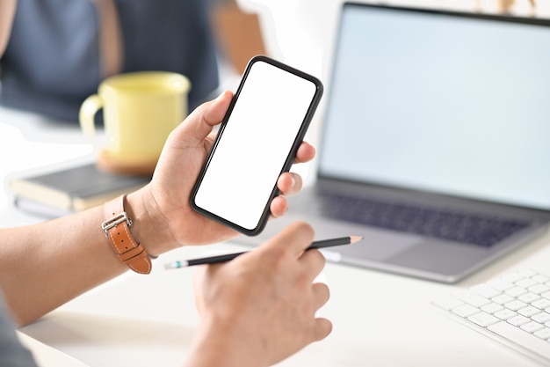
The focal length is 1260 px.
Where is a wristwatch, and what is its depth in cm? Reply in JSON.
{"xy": [124, 237], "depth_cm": 106.9}
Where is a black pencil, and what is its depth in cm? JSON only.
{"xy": [233, 255], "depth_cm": 93.9}
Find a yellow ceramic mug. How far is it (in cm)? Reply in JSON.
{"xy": [136, 117], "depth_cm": 135.7}
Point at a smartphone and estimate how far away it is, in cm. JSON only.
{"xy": [256, 143], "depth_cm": 104.7}
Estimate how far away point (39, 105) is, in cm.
159.2
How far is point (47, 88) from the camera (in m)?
1.598
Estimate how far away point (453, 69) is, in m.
1.306
